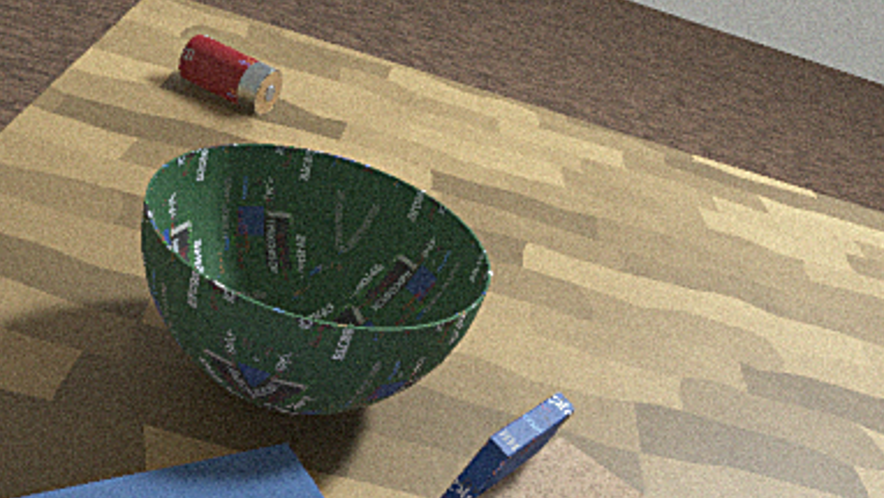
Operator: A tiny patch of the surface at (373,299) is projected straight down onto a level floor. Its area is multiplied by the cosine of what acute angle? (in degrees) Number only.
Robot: 50
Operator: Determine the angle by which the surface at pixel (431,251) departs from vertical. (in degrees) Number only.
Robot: 13
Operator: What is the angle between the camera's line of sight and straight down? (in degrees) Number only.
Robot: 63
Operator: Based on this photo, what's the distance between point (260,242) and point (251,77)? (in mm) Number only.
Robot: 218
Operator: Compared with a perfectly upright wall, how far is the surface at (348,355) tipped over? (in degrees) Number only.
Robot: 7
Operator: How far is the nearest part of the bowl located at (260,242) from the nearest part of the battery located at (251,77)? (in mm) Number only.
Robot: 200
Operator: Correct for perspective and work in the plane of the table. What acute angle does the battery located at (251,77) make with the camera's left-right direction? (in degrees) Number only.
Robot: 24
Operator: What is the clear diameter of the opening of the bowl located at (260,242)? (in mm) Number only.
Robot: 142
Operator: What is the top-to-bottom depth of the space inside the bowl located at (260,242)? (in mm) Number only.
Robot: 70
